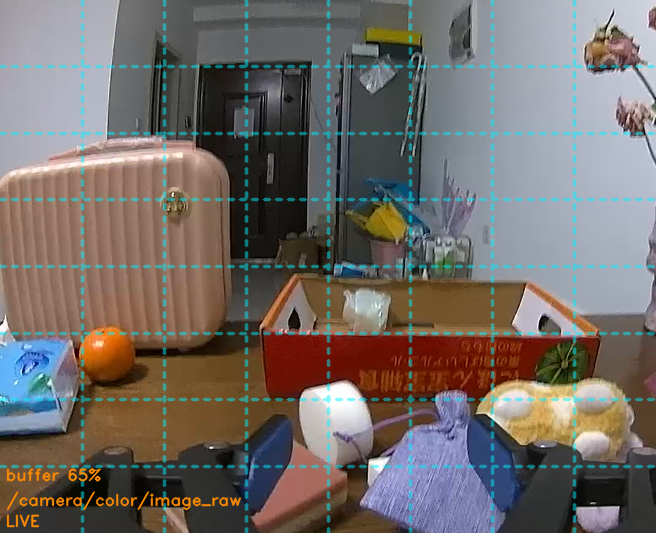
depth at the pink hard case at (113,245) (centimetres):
48.3
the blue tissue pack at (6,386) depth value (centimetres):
32.1
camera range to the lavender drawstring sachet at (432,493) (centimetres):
22.6
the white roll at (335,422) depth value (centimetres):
29.0
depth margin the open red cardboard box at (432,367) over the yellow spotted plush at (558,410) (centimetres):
16.1
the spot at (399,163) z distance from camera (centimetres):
306.0
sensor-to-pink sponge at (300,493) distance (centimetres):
24.1
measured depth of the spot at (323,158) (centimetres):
477.0
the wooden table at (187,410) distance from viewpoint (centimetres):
39.8
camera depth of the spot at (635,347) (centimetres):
53.2
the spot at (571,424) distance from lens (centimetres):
23.1
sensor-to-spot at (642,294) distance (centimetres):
92.7
